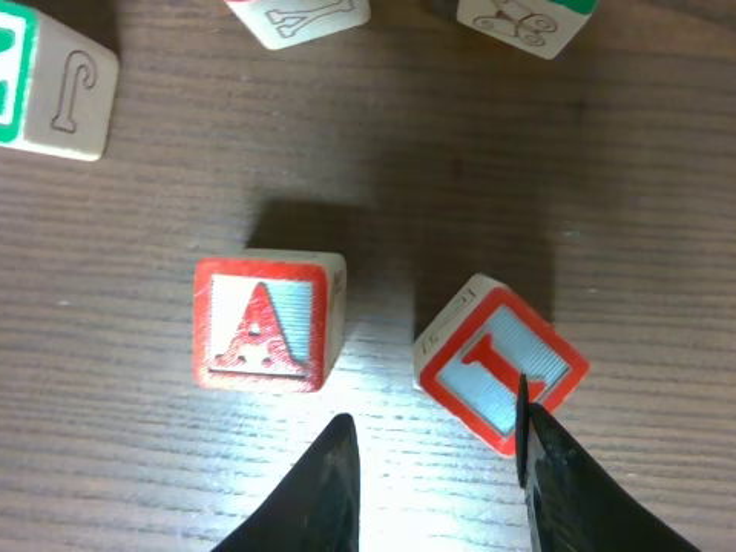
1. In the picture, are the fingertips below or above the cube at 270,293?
Below
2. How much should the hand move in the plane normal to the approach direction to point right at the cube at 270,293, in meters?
Left 0.04 m, then up 0.02 m
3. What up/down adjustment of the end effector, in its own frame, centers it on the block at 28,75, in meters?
Up 0.07 m
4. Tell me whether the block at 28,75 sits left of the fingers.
Yes
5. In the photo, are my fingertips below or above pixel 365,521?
Above
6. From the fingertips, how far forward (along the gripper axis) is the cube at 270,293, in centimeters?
3 cm
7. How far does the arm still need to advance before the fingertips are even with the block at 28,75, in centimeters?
4 cm
